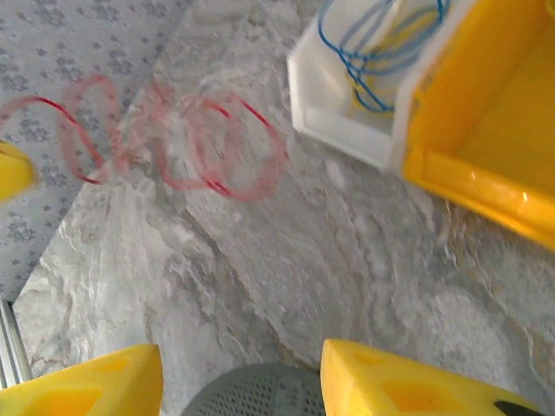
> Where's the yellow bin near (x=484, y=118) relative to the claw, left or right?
right
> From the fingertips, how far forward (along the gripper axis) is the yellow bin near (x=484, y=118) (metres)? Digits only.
0.217
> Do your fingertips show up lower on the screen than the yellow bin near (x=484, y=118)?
yes
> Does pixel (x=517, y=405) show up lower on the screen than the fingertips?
yes
